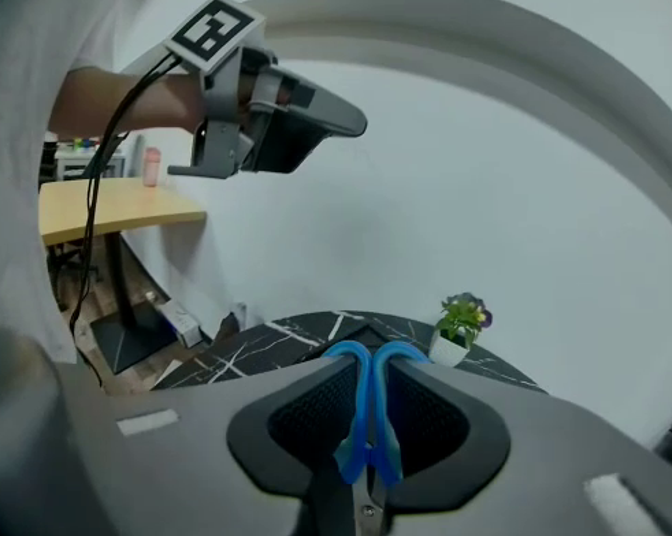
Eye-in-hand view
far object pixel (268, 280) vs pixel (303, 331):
pixel (268, 280)
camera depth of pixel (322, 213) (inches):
22.8
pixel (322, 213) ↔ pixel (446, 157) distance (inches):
14.2
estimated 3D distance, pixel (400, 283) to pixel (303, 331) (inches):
11.0
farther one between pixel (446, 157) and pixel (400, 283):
pixel (400, 283)
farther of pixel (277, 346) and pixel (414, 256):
pixel (414, 256)
